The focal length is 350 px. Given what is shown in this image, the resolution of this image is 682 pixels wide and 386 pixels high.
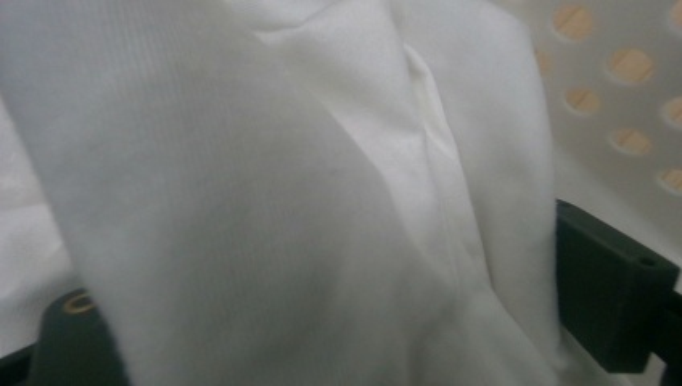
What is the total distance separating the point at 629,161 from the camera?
9.1 centimetres

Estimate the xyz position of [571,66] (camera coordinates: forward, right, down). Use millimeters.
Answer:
(84, 56, -31)

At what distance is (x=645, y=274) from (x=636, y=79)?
0.043 m

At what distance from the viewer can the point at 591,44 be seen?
7.7 cm

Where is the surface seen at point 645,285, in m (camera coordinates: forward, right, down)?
(0.060, 0.053, 0.016)

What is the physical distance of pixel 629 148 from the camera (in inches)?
3.47

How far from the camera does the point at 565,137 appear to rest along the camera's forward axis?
0.332 ft

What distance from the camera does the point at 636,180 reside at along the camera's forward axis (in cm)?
9.3

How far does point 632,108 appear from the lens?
0.080m

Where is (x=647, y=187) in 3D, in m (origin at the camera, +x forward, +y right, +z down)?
(0.092, 0.081, -0.002)

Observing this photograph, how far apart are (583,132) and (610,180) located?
0.70 inches

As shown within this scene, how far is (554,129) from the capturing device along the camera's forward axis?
0.336 feet

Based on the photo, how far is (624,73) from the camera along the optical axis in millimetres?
76

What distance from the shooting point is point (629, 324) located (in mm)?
62

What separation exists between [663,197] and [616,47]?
0.045 meters
